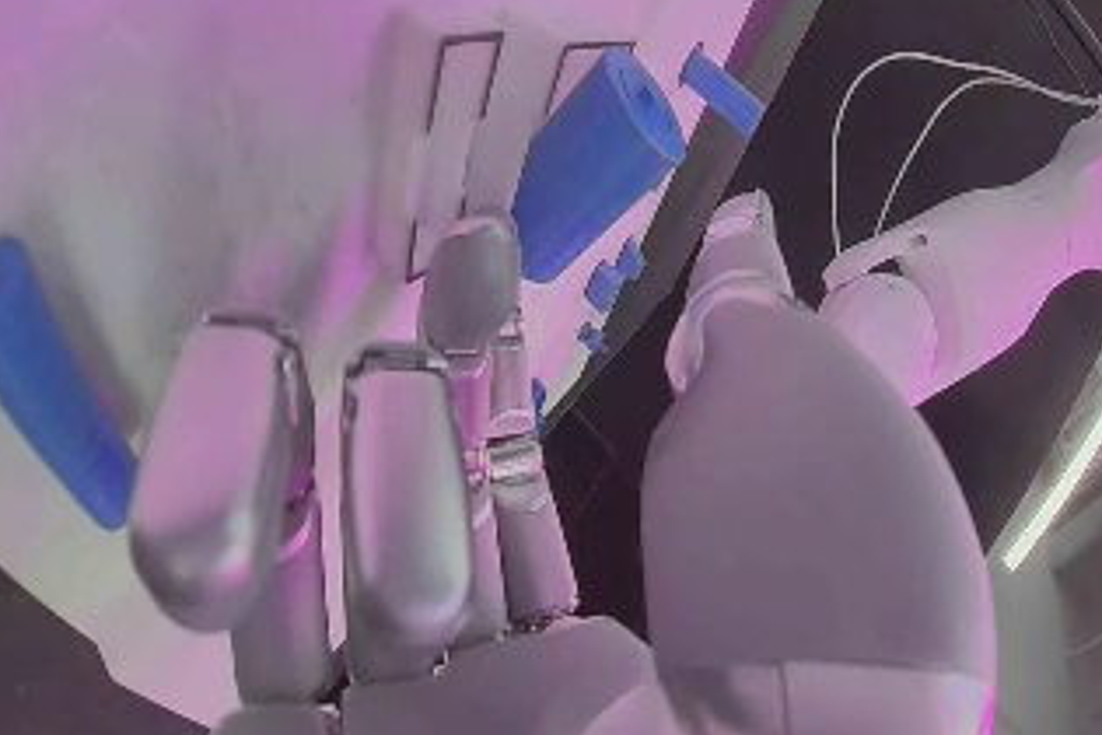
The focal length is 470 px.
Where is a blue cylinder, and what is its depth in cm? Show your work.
Position in the image: (592, 162)
Opposite edges: (542, 128), (626, 212)
Apparent span = sqrt((626 - 542)^2 + (212 - 128)^2) = 119 px
Real span: about 3.1 cm
Depth = focal length * real span / apparent span = 470 * 3.1 / 119 = 12.2 cm
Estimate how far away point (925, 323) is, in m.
0.29
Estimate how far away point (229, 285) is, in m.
0.08
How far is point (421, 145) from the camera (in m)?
0.10
